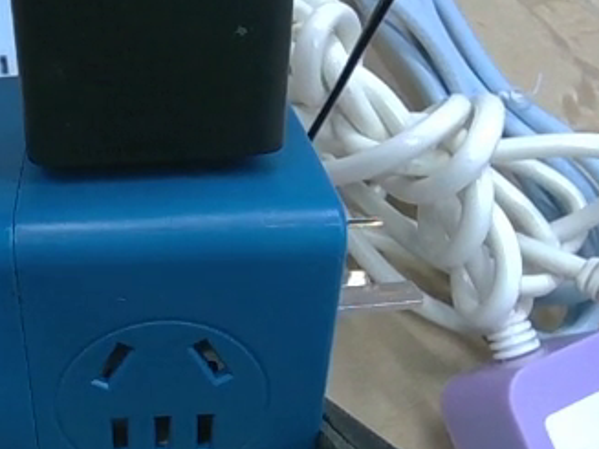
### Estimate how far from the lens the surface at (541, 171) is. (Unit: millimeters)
296 mm

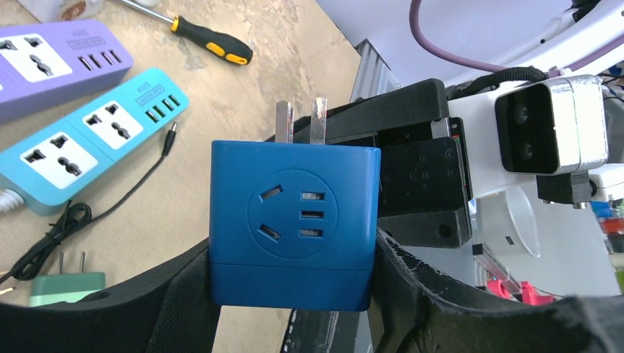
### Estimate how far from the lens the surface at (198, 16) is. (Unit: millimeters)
405 mm

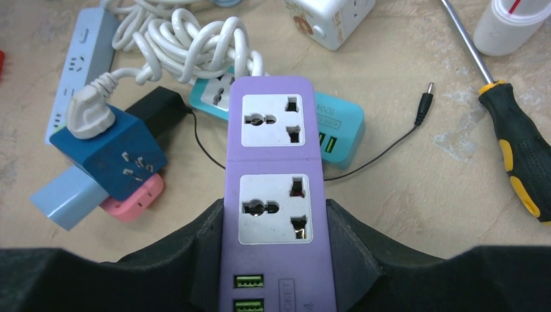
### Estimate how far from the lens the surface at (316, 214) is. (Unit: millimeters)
136 mm

